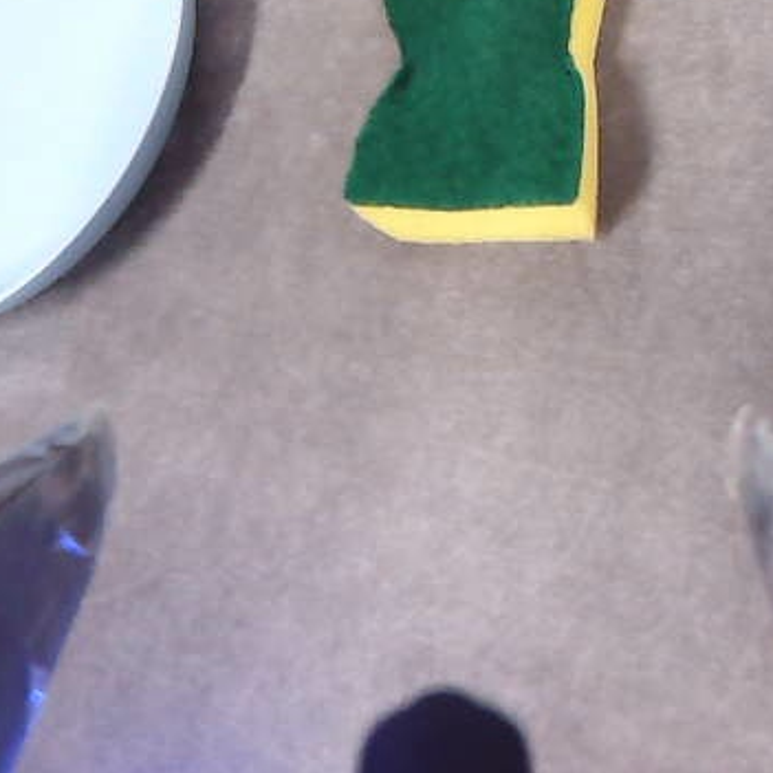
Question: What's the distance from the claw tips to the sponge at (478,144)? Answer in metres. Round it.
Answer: 0.14

